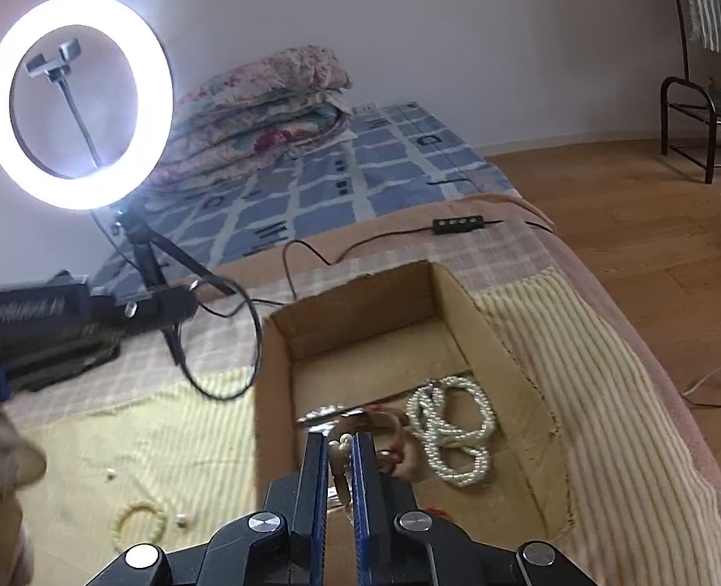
Is the spot at (332, 421) nearer the camera than the spot at (514, 96), or is it the reverse? Use a full sentence.
In this photo, of the spot at (332, 421) and the spot at (514, 96), the one closer to the camera is the spot at (332, 421).
Along the viewing direction, how far away is the spot at (596, 324)? Use a full sentence.
The depth of the spot at (596, 324) is 12.2 inches.
Give me the range from the camera to the spot at (462, 519). Use a full sentence.
The range from the camera to the spot at (462, 519) is 8.5 inches.
Camera-wise, the spot at (304, 381) or the spot at (669, 218), which is closer? Use a full sentence.
Depth-wise, of the spot at (304, 381) and the spot at (669, 218), the nearer is the spot at (304, 381).
What is the distance between the camera and the spot at (363, 15)? Use a full sentence.
The spot at (363, 15) appears at a camera distance of 49.0 inches.
Determine the distance from the spot at (332, 421) to the spot at (669, 218). Use a full sentence.
The spot at (332, 421) and the spot at (669, 218) sit about 49.1 inches from each other.
